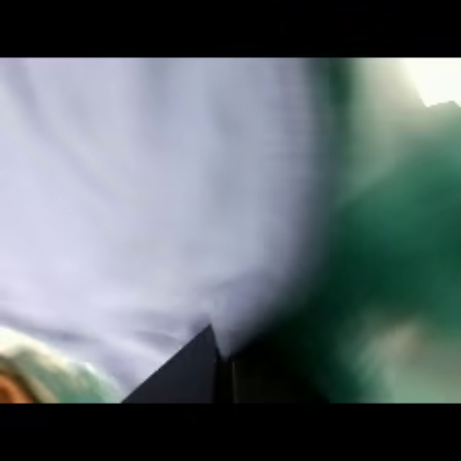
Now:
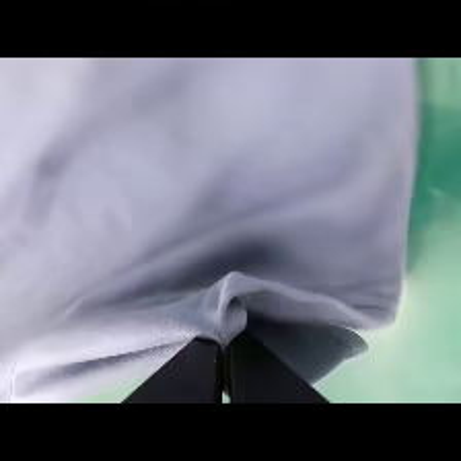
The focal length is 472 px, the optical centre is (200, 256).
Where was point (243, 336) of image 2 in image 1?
on the gripper
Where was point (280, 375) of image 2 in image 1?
on the gripper
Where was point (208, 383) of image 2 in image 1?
on the gripper
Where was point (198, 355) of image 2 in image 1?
on the gripper
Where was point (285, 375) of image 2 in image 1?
on the gripper
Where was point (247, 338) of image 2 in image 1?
on the gripper
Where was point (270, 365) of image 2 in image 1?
on the gripper
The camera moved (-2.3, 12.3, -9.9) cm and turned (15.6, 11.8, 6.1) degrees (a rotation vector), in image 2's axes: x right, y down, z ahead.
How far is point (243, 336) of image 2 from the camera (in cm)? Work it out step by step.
Same point in image 1: it moves with the camera, so can't triangulate
Depth ≈ 17.5 cm
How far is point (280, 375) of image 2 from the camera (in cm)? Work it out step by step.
Same point in image 1: it moves with the camera, so can't triangulate
Depth ≈ 14.1 cm
